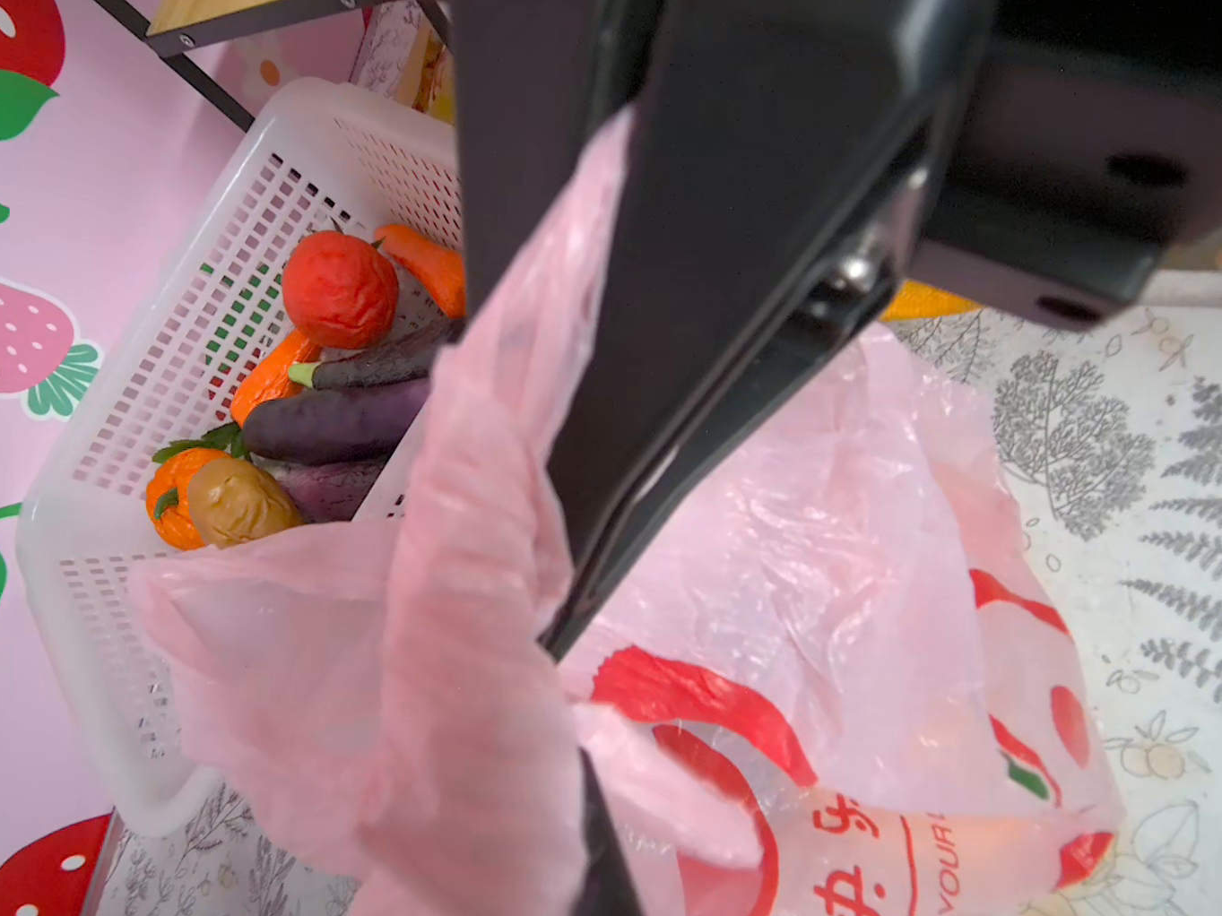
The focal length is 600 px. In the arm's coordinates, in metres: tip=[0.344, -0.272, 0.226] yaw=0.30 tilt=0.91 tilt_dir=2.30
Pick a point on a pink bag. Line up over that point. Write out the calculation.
Pink bag: at (808, 566)
Spot straight below the gripper: (775, 699)
Offset right in the image ≈ 0.036 m
Offset up in the image ≈ 0.035 m
Image right, in the arm's axes = (cos(yaw), sin(yaw)) = (cos(0.30), sin(0.30)) = (0.955, 0.296)
Image up, in the arm's axes = (-sin(yaw), cos(yaw)) = (-0.296, 0.955)
Move = offset right * image right + offset up * image up = 0.036 * (0.955, 0.296) + 0.035 * (-0.296, 0.955) = (0.024, 0.044) m
New position = tip + move = (0.344, -0.272) + (0.024, 0.044) = (0.368, -0.228) m
Distance to move = sqrt(0.024^2 + 0.044^2) = 0.050 m
Lined up already (within 0.02 m)? 0.050 >= 0.02, so no
